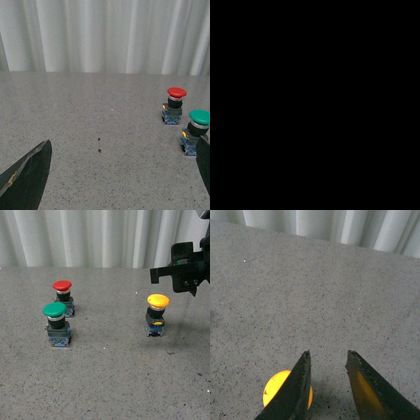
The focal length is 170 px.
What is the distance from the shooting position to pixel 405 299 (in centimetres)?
31.4

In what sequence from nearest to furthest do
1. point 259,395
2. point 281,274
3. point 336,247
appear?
point 259,395
point 281,274
point 336,247

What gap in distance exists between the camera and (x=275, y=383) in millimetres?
140

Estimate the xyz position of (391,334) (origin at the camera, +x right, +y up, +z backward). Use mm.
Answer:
(115, -30, -267)

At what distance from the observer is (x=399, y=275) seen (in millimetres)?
354

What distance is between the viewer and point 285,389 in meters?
0.068

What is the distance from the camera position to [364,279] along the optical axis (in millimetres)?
341

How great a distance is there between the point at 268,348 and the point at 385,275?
26.5 centimetres

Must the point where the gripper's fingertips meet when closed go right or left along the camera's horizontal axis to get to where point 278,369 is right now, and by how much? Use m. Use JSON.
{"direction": "left", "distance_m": 0.052}

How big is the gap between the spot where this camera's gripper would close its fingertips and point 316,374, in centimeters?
13.4

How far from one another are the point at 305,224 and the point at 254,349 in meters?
0.332

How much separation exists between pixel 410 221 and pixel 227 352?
0.436m

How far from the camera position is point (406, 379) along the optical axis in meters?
0.226

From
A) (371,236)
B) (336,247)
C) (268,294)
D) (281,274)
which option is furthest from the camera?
(371,236)

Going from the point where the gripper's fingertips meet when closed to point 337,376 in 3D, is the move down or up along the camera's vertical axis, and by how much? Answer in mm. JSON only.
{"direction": "down", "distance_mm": 55}

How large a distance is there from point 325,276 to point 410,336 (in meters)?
0.180

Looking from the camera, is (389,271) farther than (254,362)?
Yes

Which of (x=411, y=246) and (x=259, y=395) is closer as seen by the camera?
(x=259, y=395)

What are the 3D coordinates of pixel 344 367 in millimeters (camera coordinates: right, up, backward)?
(38, -69, -231)

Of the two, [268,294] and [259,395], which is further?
[268,294]

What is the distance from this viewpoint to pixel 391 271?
0.360m

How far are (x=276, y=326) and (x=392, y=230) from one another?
1.082 ft

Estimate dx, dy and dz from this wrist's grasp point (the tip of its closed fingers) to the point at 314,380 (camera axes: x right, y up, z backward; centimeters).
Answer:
(-0.5, -5.9, -11.8)

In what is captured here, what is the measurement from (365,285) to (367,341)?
0.121m

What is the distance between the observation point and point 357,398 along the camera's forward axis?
0.083m

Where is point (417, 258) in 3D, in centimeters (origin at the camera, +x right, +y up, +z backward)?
(22.6, 12.4, -39.1)

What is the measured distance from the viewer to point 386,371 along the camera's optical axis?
231 mm
